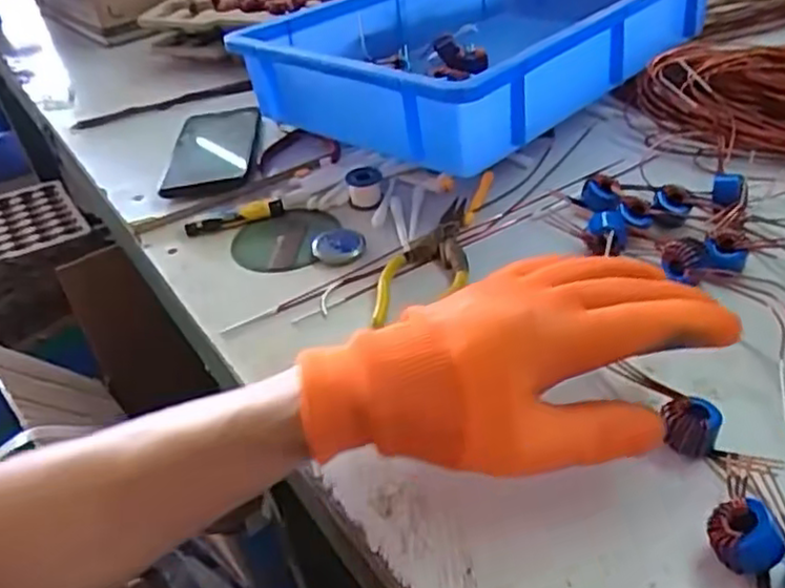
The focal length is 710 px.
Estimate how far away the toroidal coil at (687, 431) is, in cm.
37.0
